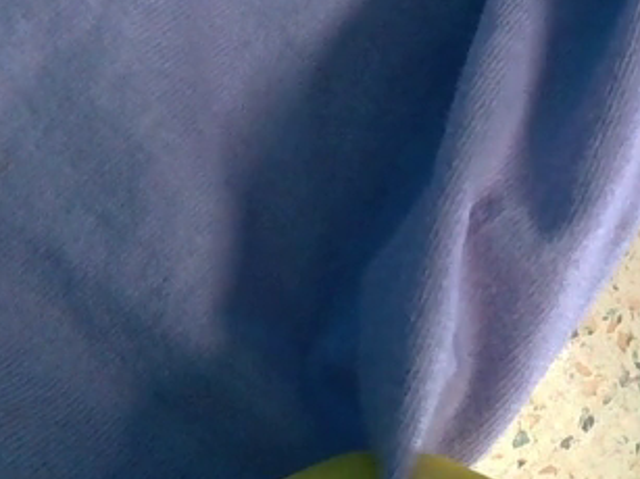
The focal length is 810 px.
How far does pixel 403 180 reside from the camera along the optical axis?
0.111 metres

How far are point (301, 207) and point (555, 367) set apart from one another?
0.048 m

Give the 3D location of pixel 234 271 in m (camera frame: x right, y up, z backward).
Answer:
(-0.010, -0.004, -0.103)

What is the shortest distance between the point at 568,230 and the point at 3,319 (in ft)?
0.216

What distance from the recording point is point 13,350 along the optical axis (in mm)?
93

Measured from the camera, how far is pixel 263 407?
0.102m

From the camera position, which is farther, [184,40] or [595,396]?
[595,396]

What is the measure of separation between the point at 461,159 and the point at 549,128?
0.044 ft

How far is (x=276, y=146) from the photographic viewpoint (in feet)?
0.347

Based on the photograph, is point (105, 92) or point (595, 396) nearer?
point (105, 92)

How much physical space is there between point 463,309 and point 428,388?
0.56 inches

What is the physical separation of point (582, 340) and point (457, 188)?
4.3 centimetres

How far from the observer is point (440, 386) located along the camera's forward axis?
0.093 m

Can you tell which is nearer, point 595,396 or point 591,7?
point 591,7

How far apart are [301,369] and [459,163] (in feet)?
0.107

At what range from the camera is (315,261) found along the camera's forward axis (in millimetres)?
107

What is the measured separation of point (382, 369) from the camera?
9.1 cm

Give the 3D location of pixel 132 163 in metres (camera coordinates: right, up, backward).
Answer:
(-0.022, 0.009, -0.098)

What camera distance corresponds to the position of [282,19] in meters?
0.107

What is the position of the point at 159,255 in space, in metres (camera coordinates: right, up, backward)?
(-0.019, -0.002, -0.099)

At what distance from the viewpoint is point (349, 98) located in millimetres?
110
